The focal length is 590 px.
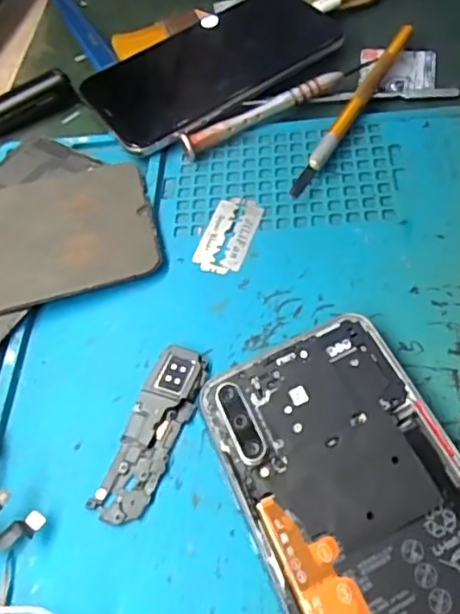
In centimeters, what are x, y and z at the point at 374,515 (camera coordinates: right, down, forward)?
(4.6, 6.5, 19.0)

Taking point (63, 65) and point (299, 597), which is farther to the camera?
point (63, 65)

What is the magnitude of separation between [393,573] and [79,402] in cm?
12.9

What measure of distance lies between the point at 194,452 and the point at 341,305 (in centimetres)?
8.0

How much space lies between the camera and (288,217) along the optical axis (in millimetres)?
268

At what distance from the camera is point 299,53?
1.032 ft

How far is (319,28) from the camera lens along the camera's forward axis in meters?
0.323

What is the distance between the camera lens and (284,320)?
0.241 m

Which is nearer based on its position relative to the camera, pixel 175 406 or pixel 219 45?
pixel 175 406

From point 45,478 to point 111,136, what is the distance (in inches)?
6.67

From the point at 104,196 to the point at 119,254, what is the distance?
37 millimetres

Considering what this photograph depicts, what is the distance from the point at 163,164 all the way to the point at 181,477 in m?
0.155

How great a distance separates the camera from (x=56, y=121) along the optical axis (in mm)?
331

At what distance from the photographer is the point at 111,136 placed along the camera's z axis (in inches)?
12.04

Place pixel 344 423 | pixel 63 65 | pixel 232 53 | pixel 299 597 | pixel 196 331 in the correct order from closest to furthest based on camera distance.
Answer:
pixel 299 597 < pixel 344 423 < pixel 196 331 < pixel 232 53 < pixel 63 65

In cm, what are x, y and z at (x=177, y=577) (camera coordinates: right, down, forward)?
(-1.6, 8.5, 20.0)

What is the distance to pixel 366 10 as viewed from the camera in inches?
13.19

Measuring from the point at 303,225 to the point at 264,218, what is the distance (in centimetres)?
1.9

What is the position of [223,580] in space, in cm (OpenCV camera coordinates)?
(-0.1, 8.6, 19.7)

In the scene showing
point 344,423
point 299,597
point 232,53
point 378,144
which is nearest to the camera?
point 299,597

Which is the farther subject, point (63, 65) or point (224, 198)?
point (63, 65)

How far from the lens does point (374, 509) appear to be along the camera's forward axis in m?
0.191

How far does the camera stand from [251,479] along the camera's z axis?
0.205 metres
